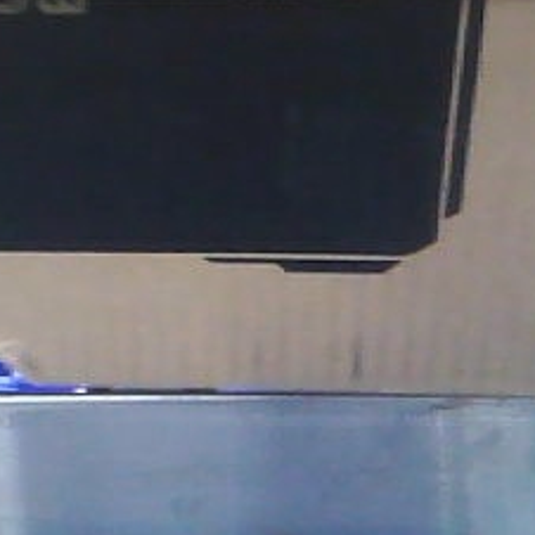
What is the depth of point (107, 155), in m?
0.261
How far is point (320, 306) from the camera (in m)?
0.279
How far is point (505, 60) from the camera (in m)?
0.245
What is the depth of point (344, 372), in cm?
28.9
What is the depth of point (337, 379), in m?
0.290
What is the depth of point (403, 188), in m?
0.261
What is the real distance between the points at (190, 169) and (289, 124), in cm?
2.5
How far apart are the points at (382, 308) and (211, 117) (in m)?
0.065
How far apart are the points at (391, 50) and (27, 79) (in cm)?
7.8
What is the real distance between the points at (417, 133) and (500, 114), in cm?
1.8
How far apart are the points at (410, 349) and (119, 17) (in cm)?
11.1
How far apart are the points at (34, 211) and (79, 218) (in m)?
0.010
